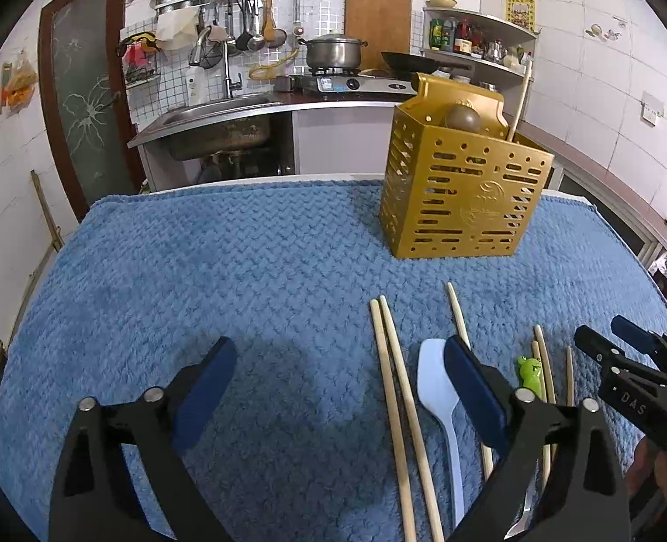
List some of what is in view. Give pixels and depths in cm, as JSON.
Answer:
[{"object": "pale blue plastic spoon", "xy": [439, 394], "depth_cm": 15.4}, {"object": "yellow slotted utensil holder", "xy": [461, 192], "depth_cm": 20.3}, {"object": "blue towel", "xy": [250, 285], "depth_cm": 22.3}, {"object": "sink counter", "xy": [225, 114], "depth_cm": 74.9}, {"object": "pot", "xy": [333, 53], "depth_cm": 85.2}, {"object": "green frog-handled utensil", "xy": [530, 372], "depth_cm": 15.3}]

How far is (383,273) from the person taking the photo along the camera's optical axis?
238 millimetres

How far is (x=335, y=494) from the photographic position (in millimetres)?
113

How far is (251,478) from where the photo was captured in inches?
4.62

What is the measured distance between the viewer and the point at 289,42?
3.320ft

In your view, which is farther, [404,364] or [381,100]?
[381,100]

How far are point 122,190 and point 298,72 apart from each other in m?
1.26

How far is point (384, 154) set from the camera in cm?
115.8

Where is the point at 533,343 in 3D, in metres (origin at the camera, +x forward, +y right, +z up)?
(0.179, 0.172, -0.064)

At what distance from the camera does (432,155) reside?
18.0cm

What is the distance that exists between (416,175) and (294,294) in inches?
5.35

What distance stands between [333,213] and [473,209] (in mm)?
154

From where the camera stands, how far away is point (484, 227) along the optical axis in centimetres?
23.2

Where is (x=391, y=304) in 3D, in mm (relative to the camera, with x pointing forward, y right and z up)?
(214, 47, -27)

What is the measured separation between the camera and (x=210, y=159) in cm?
132.6

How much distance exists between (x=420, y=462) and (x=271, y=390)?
10.5cm

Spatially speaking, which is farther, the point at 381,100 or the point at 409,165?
the point at 381,100

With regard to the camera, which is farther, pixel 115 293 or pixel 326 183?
pixel 326 183
